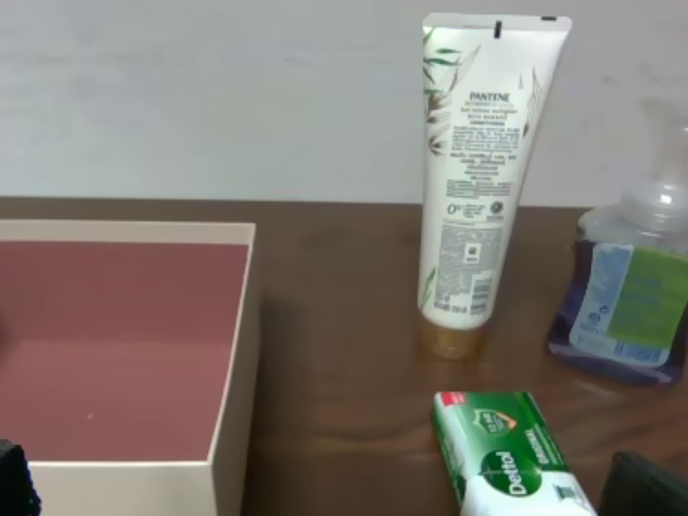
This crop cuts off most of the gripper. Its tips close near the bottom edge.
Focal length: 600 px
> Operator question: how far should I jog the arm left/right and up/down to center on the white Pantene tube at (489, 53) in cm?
9.5 centimetres right / 5.0 centimetres up
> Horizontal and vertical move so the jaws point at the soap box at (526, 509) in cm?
9.6 centimetres right / 13.1 centimetres down
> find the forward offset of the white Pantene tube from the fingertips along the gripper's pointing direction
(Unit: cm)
Roughly 26.5 centimetres
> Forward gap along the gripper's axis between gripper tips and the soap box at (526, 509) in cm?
Roughly 12.5 centimetres
